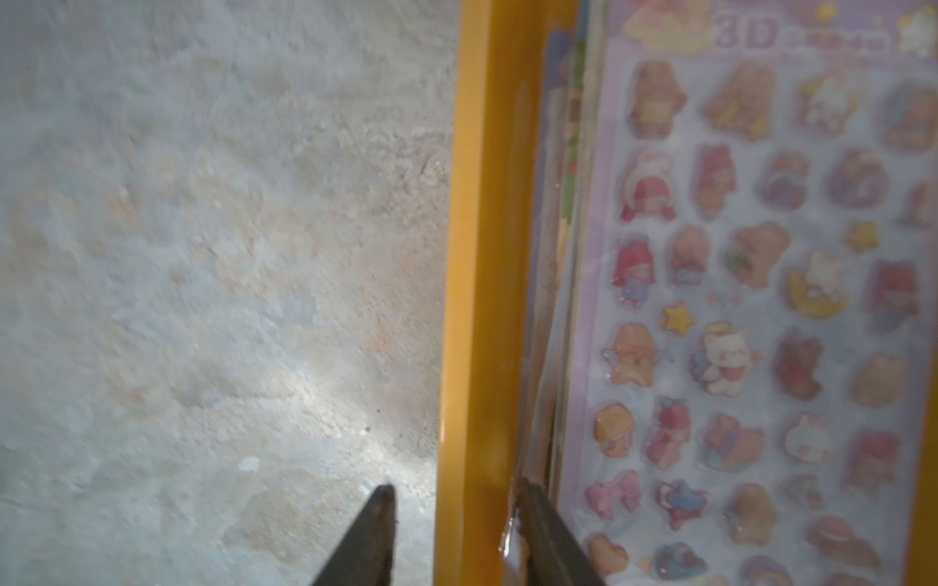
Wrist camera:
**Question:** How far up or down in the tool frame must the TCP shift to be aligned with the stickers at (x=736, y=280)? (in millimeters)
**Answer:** 50 millimeters up.

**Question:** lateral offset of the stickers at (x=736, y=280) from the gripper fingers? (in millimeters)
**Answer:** 85 millimeters to the right.

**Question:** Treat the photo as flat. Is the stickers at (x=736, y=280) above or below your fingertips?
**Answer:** Above.

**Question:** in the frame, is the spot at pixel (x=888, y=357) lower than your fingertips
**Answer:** No.

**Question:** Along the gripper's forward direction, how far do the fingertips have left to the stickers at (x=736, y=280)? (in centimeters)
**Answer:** Approx. 3.1 centimeters.

